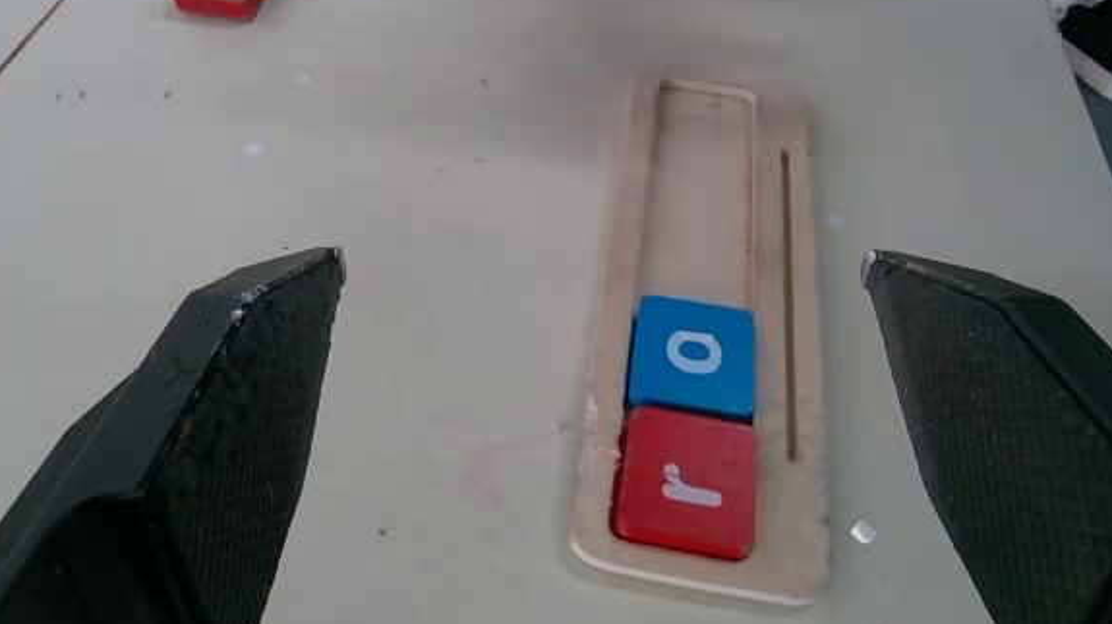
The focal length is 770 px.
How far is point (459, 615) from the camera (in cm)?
16.2
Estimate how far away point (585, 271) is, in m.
0.216
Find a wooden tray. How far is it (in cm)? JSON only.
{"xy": [714, 219], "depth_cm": 22.8}
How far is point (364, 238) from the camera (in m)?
0.219
